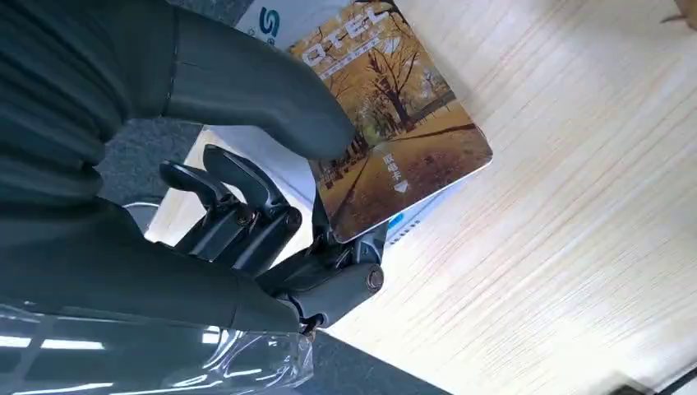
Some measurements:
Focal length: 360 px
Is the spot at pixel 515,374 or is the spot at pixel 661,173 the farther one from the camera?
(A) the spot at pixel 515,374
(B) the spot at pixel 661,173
(A) the spot at pixel 515,374
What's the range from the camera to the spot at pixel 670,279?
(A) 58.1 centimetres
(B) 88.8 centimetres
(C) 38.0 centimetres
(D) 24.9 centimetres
(D) 24.9 centimetres
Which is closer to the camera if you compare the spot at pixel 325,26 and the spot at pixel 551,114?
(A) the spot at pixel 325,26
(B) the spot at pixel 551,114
(A) the spot at pixel 325,26
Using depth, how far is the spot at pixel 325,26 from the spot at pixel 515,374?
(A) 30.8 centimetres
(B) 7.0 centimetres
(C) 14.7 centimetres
(A) 30.8 centimetres
